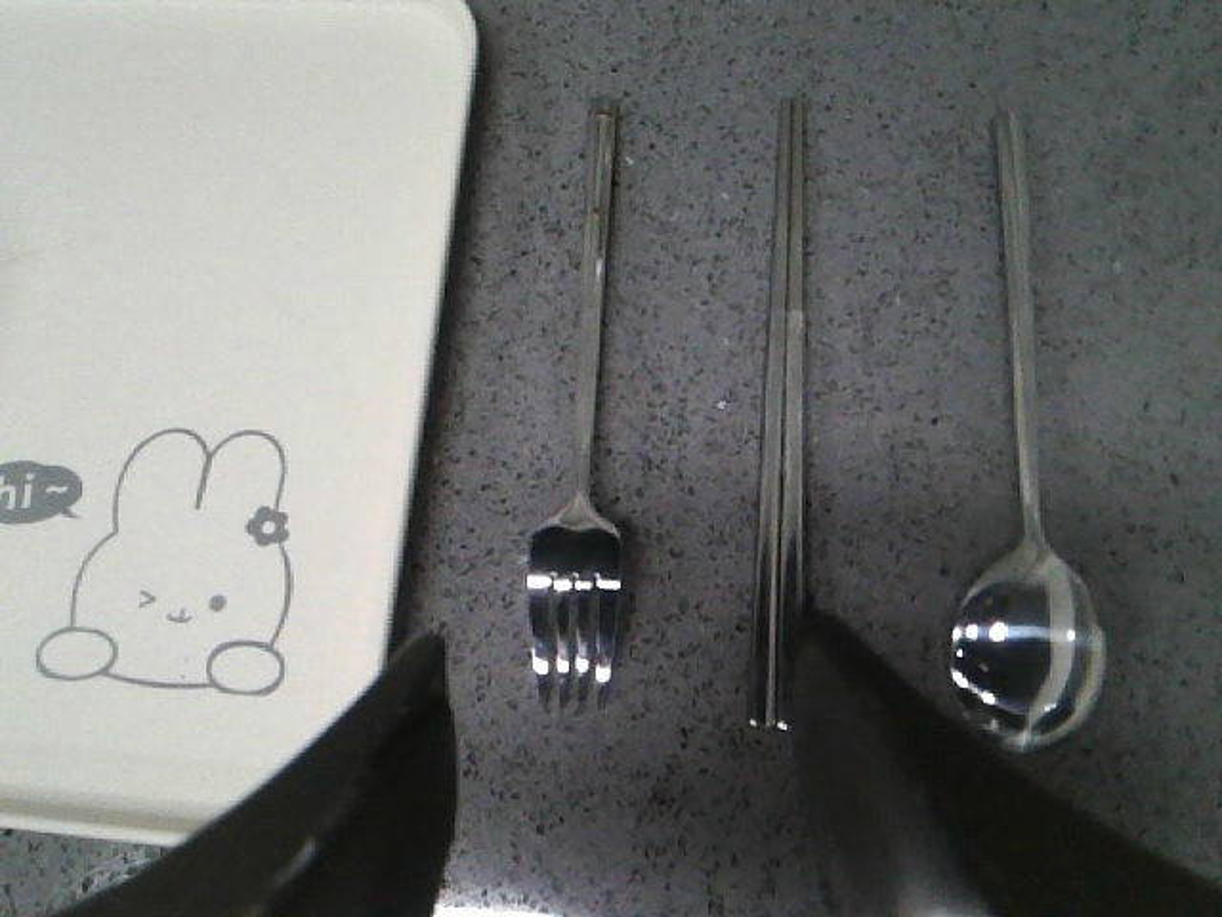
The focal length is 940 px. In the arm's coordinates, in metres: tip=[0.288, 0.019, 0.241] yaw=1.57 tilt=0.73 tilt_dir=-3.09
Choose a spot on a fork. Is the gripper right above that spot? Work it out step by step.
Fork: pixel (575, 545)
Where the gripper would land: (653, 748)
Offset right in the picture ≈ -0.018 m
Offset up in the picture ≈ 0.050 m
Picture right, in the arm's axes = (cos(yaw), sin(yaw)) = (cos(1.57), sin(1.57)) = (0.001, 1.000)
Picture up, in the arm's axes = (-sin(yaw), cos(yaw)) = (-1.000, 0.001)
Move = offset right * picture right + offset up * picture up = -0.018 * (0.001, 1.000) + 0.050 * (-1.000, 0.001) = (-0.050, -0.018) m
Goal = tip + move = (0.288, 0.019) + (-0.050, -0.018) = (0.238, 0.001) m
Distance to move = sqrt((-0.050)^2 + (-0.018)^2) = 0.053 m
Lined up (within 0.02 m)? 0.053 >= 0.02, so no
